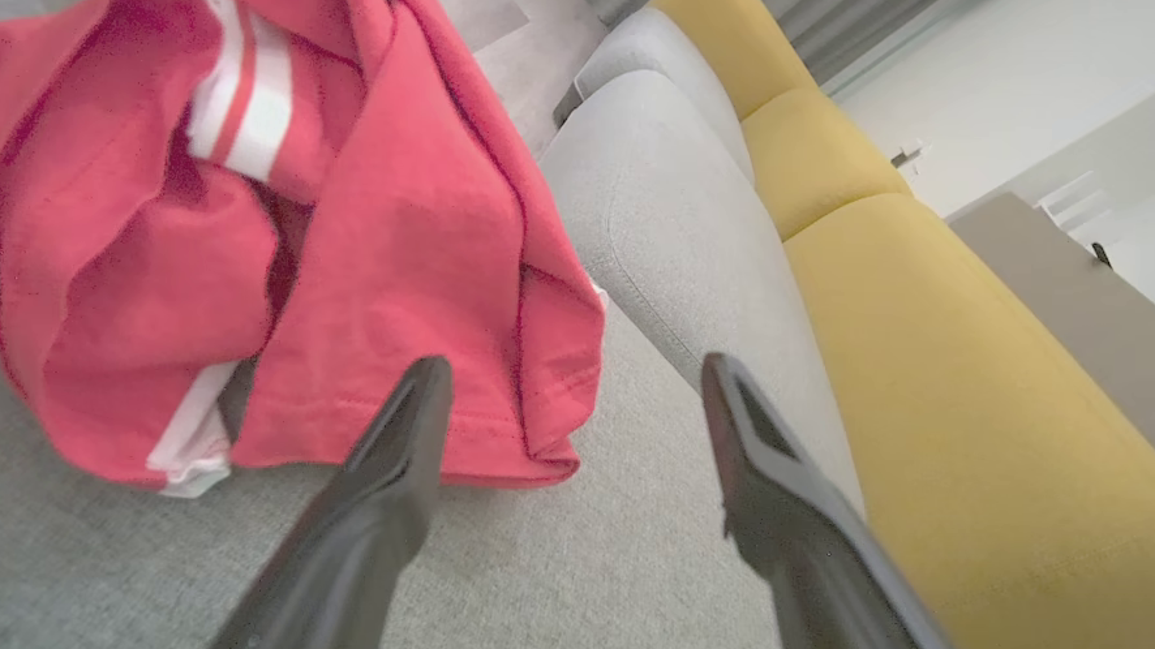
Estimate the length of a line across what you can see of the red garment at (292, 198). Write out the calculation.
Physical span ≈ 13.6 cm
Edge pixels: (8, 374), (485, 79)
Span in the image = sqrt((485 - 8)^2 + (374 - 79)^2) = 561 px
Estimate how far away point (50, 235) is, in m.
0.116
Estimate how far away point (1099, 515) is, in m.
0.698
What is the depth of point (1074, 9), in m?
2.149
